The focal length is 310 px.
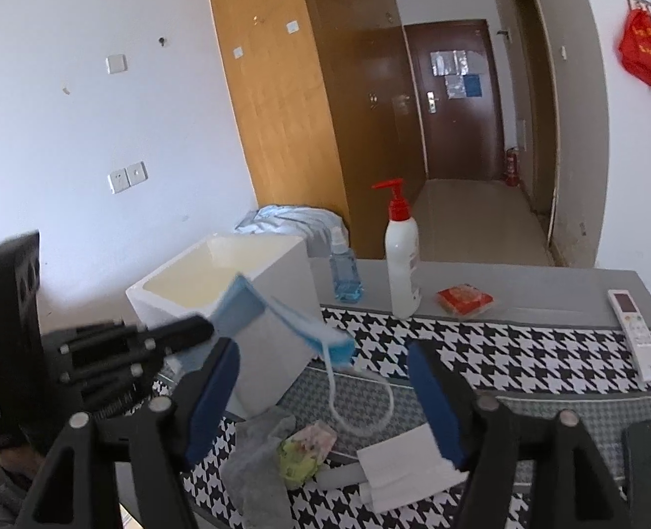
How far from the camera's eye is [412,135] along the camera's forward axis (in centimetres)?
295.3

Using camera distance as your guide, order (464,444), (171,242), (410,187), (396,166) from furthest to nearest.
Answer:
1. (410,187)
2. (396,166)
3. (171,242)
4. (464,444)

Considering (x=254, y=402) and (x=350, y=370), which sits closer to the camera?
(x=254, y=402)

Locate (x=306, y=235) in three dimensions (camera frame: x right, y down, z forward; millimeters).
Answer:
(-89, -133, 1406)

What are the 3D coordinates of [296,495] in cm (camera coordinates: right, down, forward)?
(-2.8, 22.4, 23.2)

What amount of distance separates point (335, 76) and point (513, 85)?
2514 millimetres

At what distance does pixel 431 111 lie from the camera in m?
3.199

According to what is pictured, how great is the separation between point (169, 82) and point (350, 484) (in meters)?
1.593

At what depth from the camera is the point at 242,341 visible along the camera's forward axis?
0.284m

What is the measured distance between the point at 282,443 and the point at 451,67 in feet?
12.665

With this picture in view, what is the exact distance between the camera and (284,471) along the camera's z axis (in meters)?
0.232

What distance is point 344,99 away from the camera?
1446 millimetres

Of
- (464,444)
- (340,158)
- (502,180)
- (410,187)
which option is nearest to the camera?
(464,444)

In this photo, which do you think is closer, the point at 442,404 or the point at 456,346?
the point at 442,404

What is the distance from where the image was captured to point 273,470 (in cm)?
22.8

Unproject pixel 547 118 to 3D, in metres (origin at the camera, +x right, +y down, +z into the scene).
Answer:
(1.846, -1.209, 1.798)

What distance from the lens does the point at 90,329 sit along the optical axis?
0.172 metres

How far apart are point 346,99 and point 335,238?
4.349ft

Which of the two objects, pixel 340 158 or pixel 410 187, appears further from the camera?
pixel 410 187

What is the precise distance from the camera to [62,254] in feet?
2.678

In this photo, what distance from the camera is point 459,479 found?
205 mm

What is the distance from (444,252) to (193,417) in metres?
2.167

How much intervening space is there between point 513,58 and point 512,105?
0.663 metres
